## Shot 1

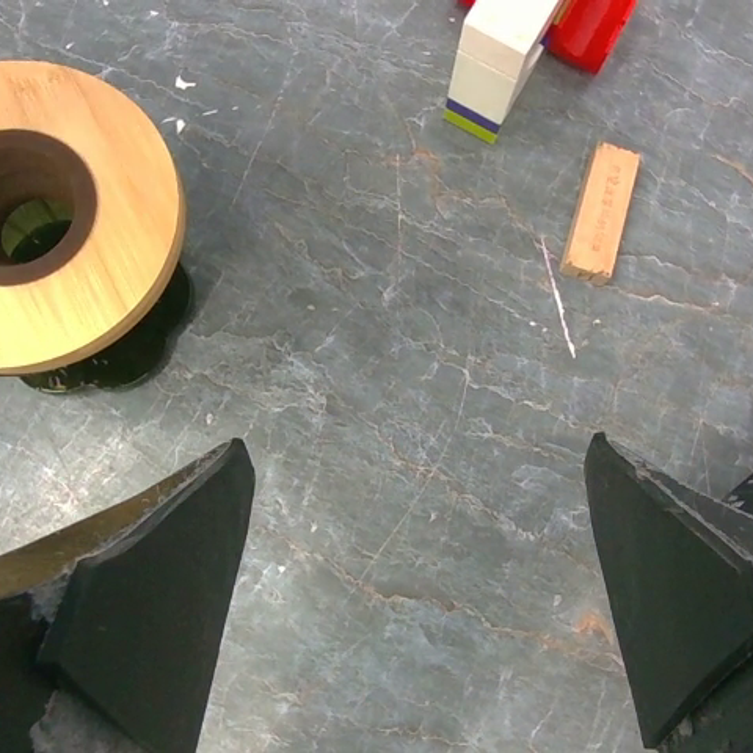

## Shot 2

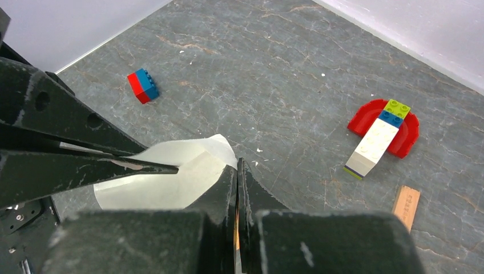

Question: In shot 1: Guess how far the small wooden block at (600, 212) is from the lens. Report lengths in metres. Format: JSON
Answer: {"estimate_m": 0.357}

